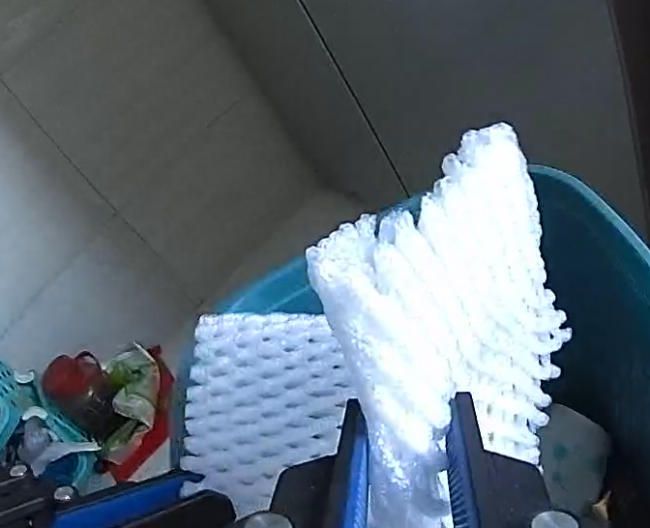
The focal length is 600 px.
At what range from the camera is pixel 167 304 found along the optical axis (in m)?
1.35

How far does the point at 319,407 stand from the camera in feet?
0.56

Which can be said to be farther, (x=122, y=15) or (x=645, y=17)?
(x=122, y=15)

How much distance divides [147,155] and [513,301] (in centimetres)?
115.6

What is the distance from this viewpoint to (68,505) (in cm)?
16.7

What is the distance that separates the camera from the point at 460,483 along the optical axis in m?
0.09

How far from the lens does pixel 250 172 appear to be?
4.394ft

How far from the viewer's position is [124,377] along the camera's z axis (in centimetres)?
127.2

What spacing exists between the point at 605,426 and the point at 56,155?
110.8cm

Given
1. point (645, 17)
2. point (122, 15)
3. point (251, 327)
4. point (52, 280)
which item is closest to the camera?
point (251, 327)

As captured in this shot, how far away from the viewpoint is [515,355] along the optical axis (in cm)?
14.0

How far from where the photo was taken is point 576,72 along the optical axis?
506mm

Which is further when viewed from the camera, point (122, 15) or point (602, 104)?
point (122, 15)

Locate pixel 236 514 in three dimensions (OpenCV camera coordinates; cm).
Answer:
(-2.8, 7.5, 16.7)

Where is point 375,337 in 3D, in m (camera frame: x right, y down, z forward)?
(0.010, 0.015, 0.122)

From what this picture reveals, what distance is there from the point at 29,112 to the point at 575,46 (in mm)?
971

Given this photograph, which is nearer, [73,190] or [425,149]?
[425,149]

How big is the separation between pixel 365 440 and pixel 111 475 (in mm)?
1257

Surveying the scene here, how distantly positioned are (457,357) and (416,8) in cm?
58.9

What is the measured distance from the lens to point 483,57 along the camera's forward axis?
0.60 m

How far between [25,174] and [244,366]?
1068 mm

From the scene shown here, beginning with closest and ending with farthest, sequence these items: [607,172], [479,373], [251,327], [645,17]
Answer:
1. [479,373]
2. [251,327]
3. [645,17]
4. [607,172]

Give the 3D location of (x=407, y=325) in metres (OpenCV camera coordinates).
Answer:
(0.017, 0.013, 0.125)
